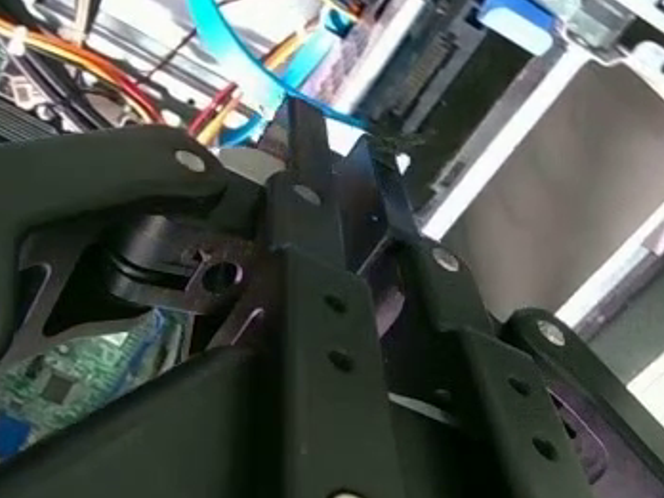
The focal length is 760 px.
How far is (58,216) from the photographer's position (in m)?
0.086

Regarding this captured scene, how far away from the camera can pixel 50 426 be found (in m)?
0.439

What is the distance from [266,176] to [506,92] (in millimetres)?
88

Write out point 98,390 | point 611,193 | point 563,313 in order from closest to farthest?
1. point 563,313
2. point 611,193
3. point 98,390

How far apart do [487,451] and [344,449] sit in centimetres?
2.1

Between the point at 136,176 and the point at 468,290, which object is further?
the point at 468,290

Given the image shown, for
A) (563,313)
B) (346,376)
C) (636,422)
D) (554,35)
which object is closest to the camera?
(346,376)

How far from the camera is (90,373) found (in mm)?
417

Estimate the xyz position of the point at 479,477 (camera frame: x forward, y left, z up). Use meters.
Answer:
(0.086, -0.016, -0.025)

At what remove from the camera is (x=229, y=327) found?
10.4 centimetres

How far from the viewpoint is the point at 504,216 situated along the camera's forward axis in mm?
312

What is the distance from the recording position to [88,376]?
419 millimetres

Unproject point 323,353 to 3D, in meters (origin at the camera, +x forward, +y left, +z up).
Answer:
(0.082, 0.001, -0.011)

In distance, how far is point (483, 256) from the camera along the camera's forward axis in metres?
0.312

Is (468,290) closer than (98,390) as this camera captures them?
Yes

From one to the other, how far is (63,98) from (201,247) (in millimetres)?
181

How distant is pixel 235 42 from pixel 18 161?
0.088m

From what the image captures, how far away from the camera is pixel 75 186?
92mm

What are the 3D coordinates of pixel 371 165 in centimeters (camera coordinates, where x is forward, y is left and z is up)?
(14.9, -0.8, 1.7)

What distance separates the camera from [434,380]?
0.339 feet

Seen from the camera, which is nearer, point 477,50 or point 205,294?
point 205,294

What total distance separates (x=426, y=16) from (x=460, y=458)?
0.405 feet

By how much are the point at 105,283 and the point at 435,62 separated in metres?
0.111
